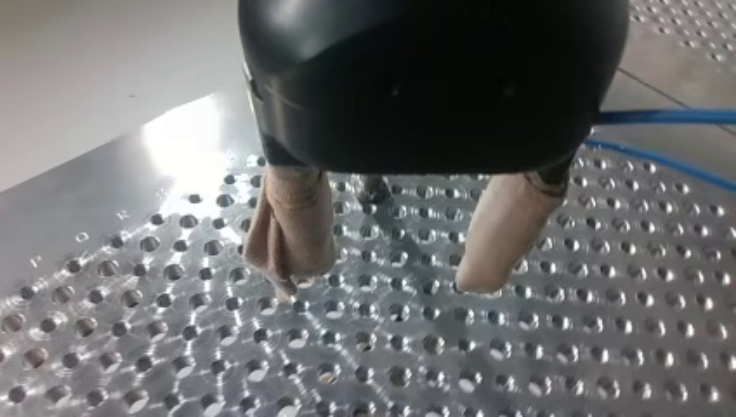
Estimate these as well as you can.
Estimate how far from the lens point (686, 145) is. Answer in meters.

approx. 0.311 meters

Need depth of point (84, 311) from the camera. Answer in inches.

approx. 8.4 inches

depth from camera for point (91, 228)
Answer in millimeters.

approx. 239 millimeters

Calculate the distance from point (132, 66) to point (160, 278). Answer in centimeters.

approx. 15.7 centimeters

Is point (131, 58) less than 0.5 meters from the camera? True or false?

true

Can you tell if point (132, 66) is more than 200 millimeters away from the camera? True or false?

true

